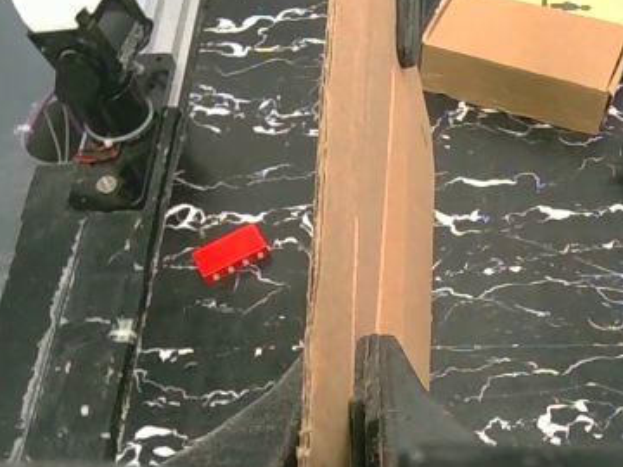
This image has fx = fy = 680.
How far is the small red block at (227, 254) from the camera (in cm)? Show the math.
Actual span ≈ 5.8 cm
Endpoints: (199, 269), (262, 237)
Apparent span = √((262 - 199)² + (269 - 237)²) = 71 px
Depth = focal length · actual span / apparent span = 680 · 5.8 / 71 = 55.5 cm
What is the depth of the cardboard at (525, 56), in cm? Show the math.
Actual span ≈ 10.7 cm
Endpoints: (511, 112), (538, 5)
Apparent span = √((538 - 511)² + (112 - 5)²) = 110 px
Depth = focal length · actual span / apparent span = 680 · 10.7 / 110 = 66.1 cm
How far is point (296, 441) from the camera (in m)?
0.088
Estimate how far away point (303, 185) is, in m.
0.619
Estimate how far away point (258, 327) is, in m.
0.546
